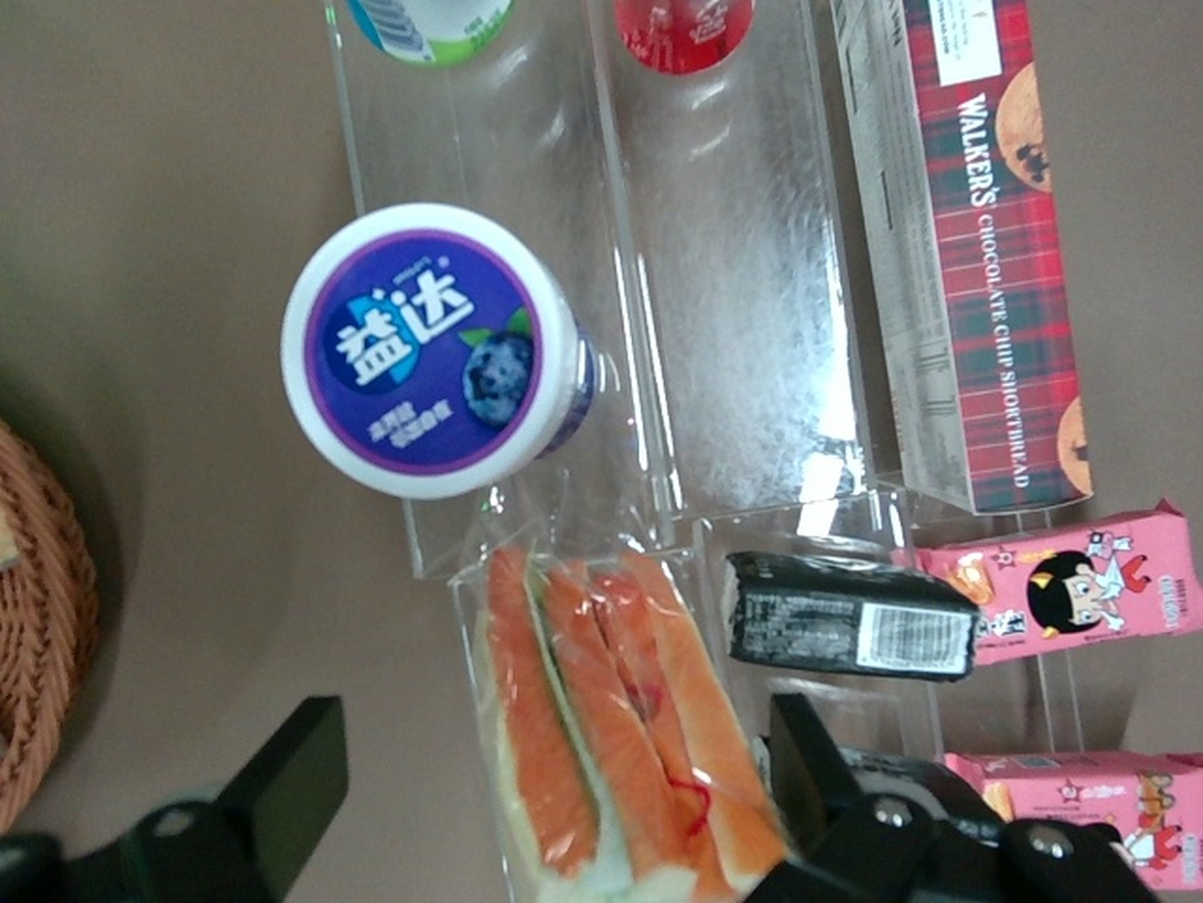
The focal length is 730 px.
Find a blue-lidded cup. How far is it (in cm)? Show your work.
Pixel: (429, 350)
Edge pixels: (360, 218), (491, 481)
Size in pixels = sqrt((491 - 360)^2 + (481 - 218)^2) = 294 px
Real size: about 5.3 cm
Depth = focal length * real size / size in pixels = 730 * 5.3 / 294 = 13.2 cm
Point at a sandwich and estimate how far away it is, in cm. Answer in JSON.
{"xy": [621, 727], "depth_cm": 14.2}
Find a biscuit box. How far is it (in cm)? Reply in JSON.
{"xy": [961, 226], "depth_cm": 24.3}
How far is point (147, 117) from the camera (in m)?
0.370
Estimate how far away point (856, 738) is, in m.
0.362
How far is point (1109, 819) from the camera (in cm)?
29.3
